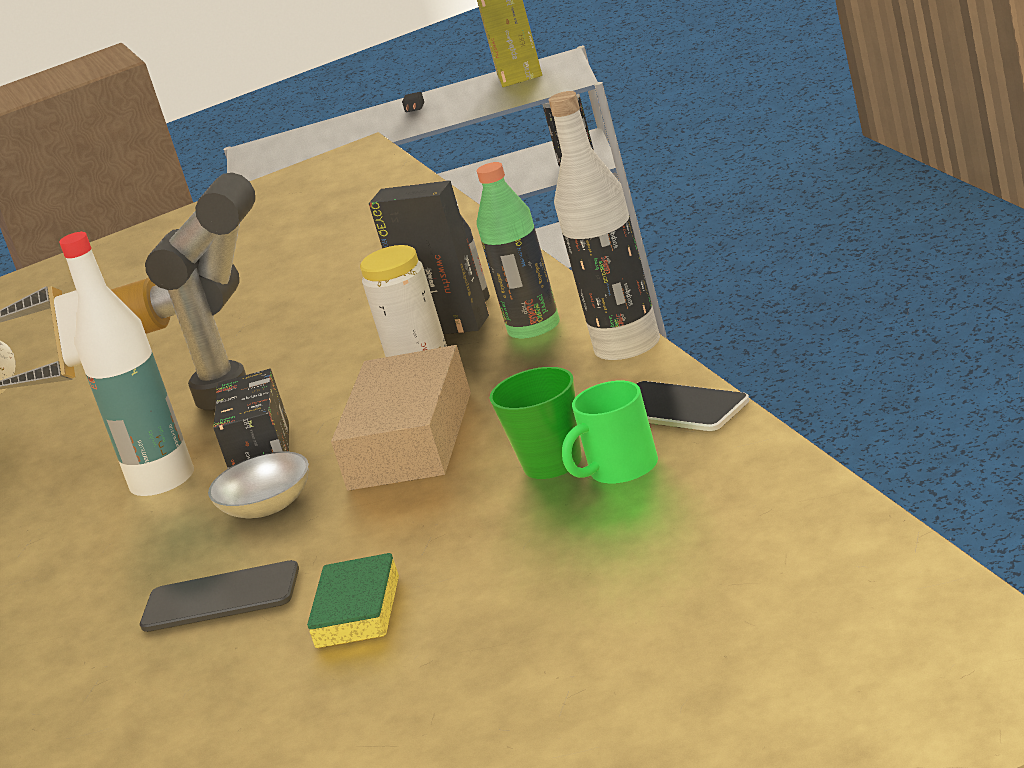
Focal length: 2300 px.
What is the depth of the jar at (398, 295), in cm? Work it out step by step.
Actual span ≈ 12.3 cm
Edges: (384, 248), (415, 351)
Span in the image = sqrt((415 - 384)^2 + (351 - 248)^2) = 108 px
Distance = focal length * actual span / span in the image = 2300 * 12.3 / 108 = 261.9 cm
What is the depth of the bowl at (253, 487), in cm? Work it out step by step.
Actual span ≈ 10.7 cm
Edges: (213, 501), (308, 470)
Span in the image = sqrt((308 - 213)^2 + (501 - 470)^2) = 100 px
Distance = focal length * actual span / span in the image = 2300 * 10.7 / 100 = 246.1 cm
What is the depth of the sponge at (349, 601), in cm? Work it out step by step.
Actual span ≈ 7.9 cm
Edges: (312, 608), (394, 593)
Span in the image = sqrt((394 - 312)^2 + (608 - 593)^2) = 83 px
Distance = focal length * actual span / span in the image = 2300 * 7.9 / 83 = 218.9 cm
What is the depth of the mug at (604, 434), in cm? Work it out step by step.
Actual span ≈ 10.3 cm
Edges: (592, 386), (616, 482)
Span in the image = sqrt((616 - 592)^2 + (482 - 386)^2) = 99 px
Distance = focal length * actual span / span in the image = 2300 * 10.3 / 99 = 239.3 cm
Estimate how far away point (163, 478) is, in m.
2.549
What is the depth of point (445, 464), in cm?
242.6
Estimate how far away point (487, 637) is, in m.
2.110
